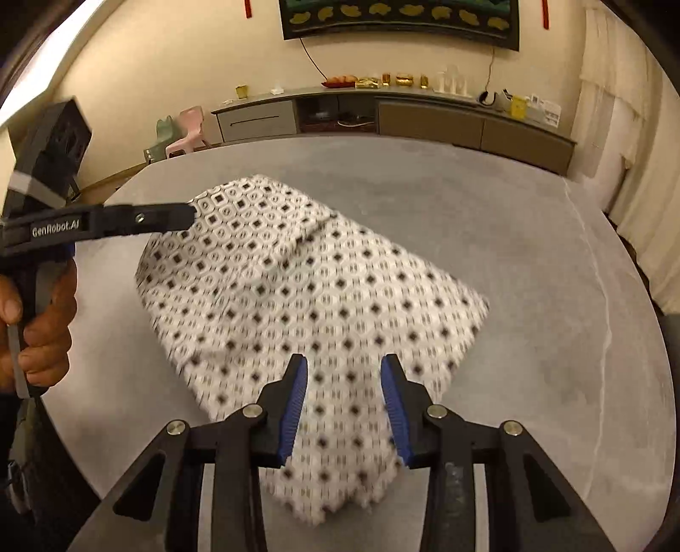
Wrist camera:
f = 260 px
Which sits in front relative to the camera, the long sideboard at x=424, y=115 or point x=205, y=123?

The long sideboard at x=424, y=115 is the nearer one.

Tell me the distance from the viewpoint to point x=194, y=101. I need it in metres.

Point x=194, y=101 sits about 1.881 metres away.

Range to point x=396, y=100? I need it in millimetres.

Roughly 1478 millimetres from the viewpoint.

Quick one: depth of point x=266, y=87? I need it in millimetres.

About 1773 millimetres from the camera.

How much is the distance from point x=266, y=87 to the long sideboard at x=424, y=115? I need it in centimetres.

My estimate is 144.4 centimetres.

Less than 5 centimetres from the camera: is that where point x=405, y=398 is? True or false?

false

